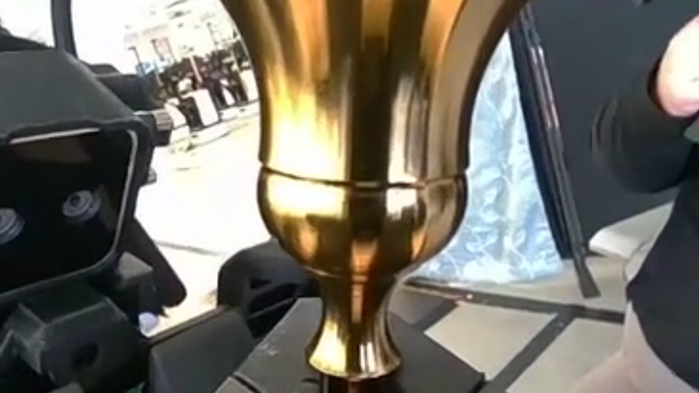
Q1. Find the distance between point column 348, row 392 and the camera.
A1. 8.0 centimeters

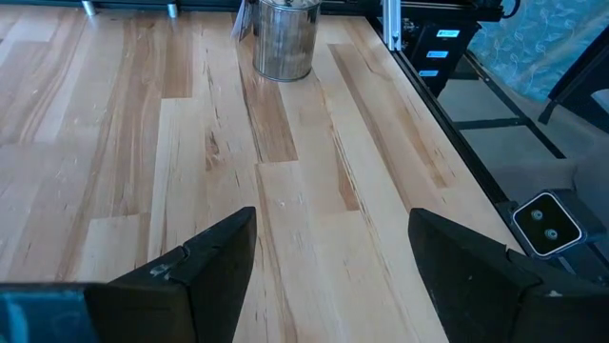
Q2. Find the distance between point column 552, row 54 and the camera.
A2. 188.6 centimeters

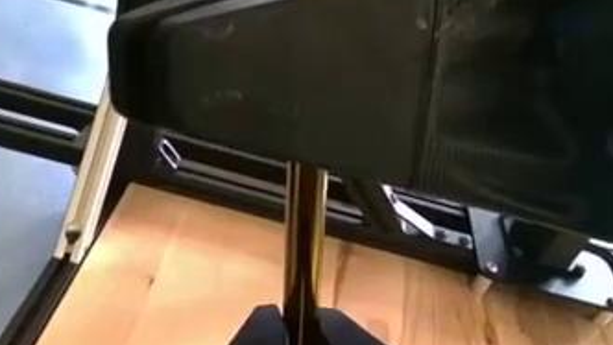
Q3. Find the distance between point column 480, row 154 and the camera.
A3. 9.9 centimeters

